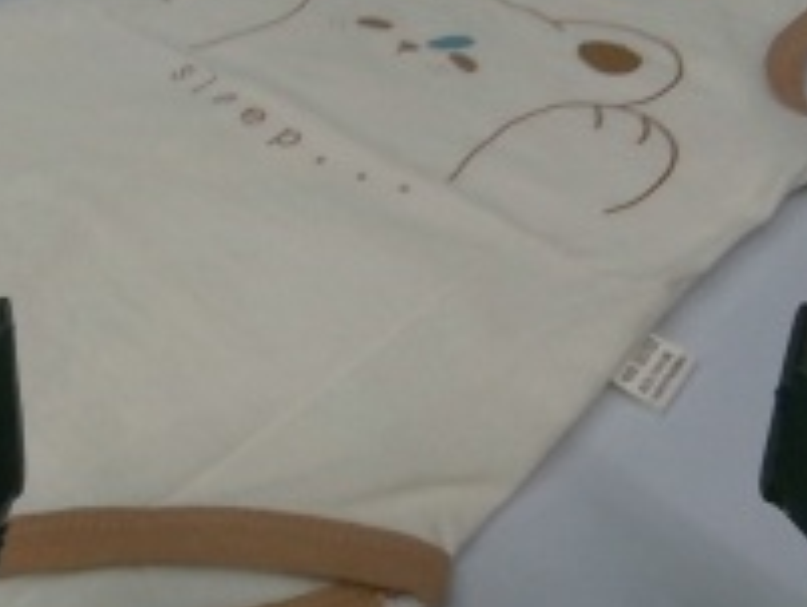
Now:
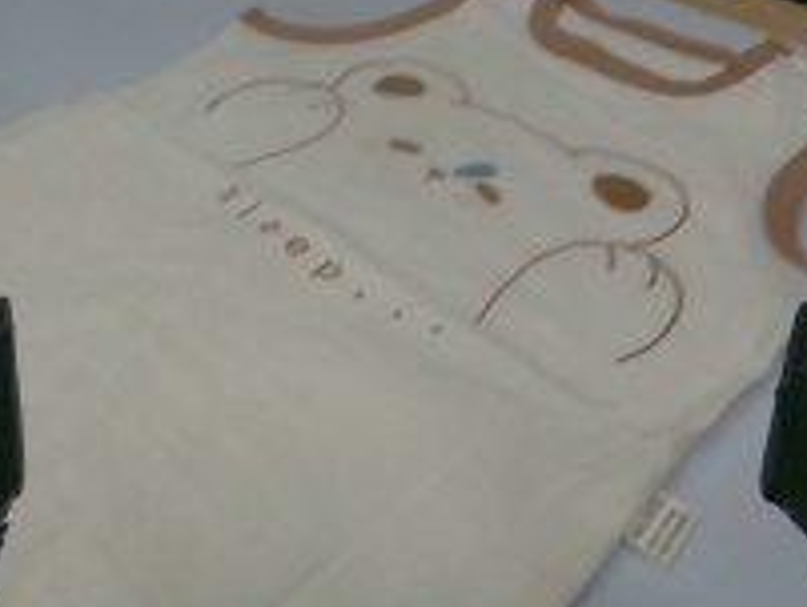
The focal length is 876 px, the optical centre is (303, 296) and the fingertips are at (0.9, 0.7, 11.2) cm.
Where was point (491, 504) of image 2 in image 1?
[461, 352]
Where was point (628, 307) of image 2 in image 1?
[617, 162]
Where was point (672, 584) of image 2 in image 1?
[665, 430]
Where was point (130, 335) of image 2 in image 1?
[66, 205]
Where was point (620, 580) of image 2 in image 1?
[607, 424]
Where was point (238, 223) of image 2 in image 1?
[192, 98]
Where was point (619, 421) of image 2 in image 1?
[607, 268]
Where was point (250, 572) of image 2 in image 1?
[186, 428]
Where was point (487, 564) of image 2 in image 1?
[455, 412]
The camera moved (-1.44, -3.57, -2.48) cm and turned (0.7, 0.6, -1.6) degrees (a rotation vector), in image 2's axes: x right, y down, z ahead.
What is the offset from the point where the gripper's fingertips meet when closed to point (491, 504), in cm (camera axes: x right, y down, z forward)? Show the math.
Same point in image 1: (461, 352)
Lens distortion: small
Corrected for the turn = (461, 352) rotated by (-0.7, -0.6, 1.6) degrees = (450, 367)
Disparity in y = 367 - 504 = -137 px
Pixels from centre = 367 - 296 = 71 px
Depth = (focal length * move down - pixels from centre * move ahead) / disparity = (876 * (-3.57) - 71 * (-2.48)) / (-137) = (-3127.32 - (-176.08)) / (-137) = -2951.24 / (-137) = 21.5 cm
Right of the camera = (x - centre x) * depth / focal length = (491 - 303) * 21.5 / 876 = 4.6 cm
Down from the camera = (y - centre y) * depth / focal length = (504 - 296) * 21.5 / 876 = 5.1 cm
From the fingertips = (right, down, depth) - fingertips = (4.6, 5.1, 21.5) - (0.9, 0.7, 11.2) = (3.7, 4.4, 10.3) cm
Would the fingertips close on that exact spot? no
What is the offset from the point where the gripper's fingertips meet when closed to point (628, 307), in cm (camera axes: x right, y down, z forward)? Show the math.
Same point in image 1: (617, 162)
Lens distortion: small
Corrected for the turn = (617, 162) rotated by (-0.7, -0.6, 1.6) degrees = (610, 182)
Disparity in y = 182 - 307 = -125 px
Pixels from centre = 182 - 296 = -114 px
Depth = (focal length * move down - pixels from centre * move ahead) / disparity = (876 * (-3.57) - (-114) * (-2.48)) / (-125) = (-3127.32 - 282.72) / (-125) = -3410.04 / (-125) = 27.3 cm
Right of the camera = (x - centre x) * depth / focal length = (628 - 303) * 27.3 / 876 = 10.1 cm
Down from the camera = (y - centre y) * depth / focal length = (307 - 296) * 27.3 / 876 = 0.3 cm
From the fingertips = (right, down, depth) - fingertips = (10.1, 0.3, 27.3) - (0.9, 0.7, 11.2) = (9.2, -0.4, 16.1) cm
Would the fingertips close on that exact spot? no
